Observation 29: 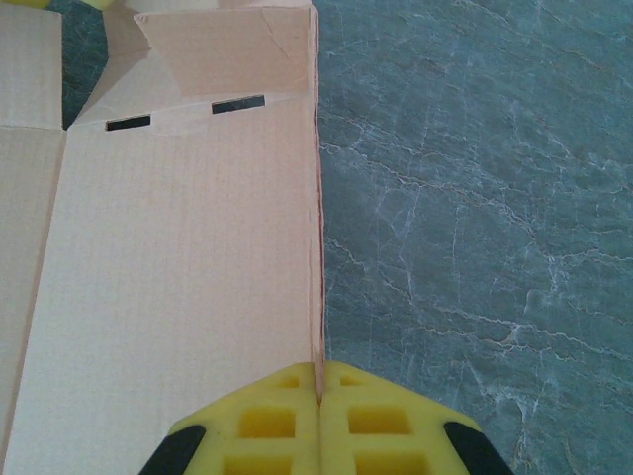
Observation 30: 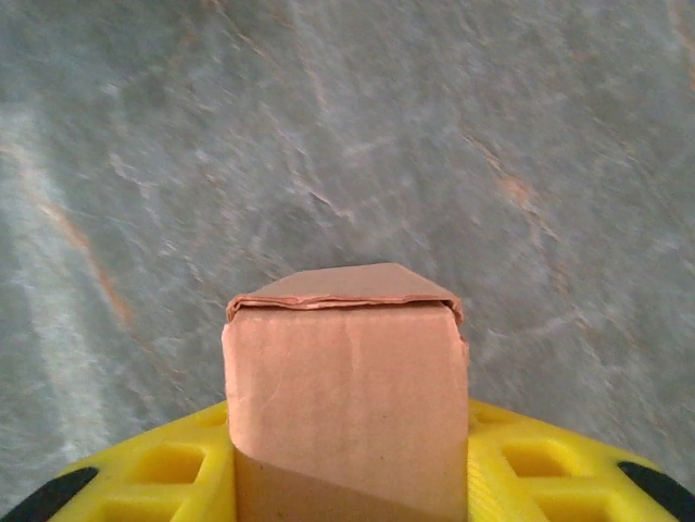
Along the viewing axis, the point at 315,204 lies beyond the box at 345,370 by 101 mm.
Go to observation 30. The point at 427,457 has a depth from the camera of 70 mm.
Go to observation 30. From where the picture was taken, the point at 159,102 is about 160 mm away.
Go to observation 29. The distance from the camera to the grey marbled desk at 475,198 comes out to 198 mm.
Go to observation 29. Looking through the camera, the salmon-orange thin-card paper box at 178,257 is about 140 mm away.
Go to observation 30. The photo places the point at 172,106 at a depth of 161 mm.
